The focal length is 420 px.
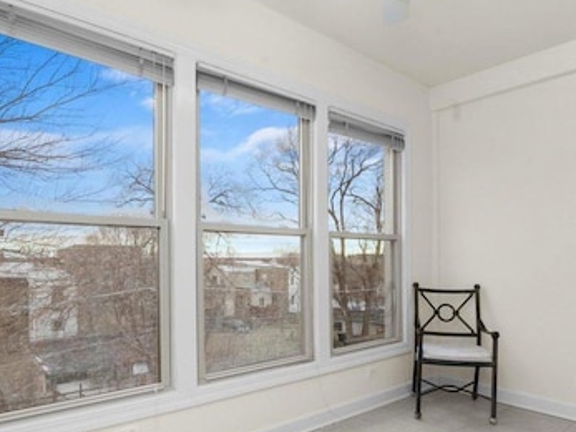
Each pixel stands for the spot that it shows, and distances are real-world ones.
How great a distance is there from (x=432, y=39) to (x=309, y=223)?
1.61 metres

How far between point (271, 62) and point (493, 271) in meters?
2.32

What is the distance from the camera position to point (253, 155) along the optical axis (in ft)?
9.72

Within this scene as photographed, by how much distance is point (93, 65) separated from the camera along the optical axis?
2.52 metres

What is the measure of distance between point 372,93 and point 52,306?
2.60 meters

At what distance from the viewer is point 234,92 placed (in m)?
2.85

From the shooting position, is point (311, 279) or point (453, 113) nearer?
point (311, 279)

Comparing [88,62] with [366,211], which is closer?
[88,62]

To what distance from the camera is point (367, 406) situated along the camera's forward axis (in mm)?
3126

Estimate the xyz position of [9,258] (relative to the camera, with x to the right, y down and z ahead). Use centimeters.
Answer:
(-119, 22, 220)

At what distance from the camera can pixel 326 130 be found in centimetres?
318

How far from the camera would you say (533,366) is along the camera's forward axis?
2906mm

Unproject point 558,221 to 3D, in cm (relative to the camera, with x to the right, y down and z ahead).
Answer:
(205, 3, 287)

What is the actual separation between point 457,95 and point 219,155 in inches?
86.5

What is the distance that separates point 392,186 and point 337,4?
1528 millimetres

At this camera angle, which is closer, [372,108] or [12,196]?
[12,196]

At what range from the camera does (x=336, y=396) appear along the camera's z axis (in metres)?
2.98

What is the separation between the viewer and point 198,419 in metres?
2.43

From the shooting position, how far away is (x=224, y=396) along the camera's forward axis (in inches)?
99.0

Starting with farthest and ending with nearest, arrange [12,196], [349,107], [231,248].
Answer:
[349,107], [231,248], [12,196]

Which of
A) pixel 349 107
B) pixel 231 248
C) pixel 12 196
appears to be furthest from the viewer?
pixel 349 107

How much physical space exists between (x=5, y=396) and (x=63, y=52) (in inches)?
63.5

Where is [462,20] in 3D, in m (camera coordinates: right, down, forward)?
(1.19, -1.29, 2.83)
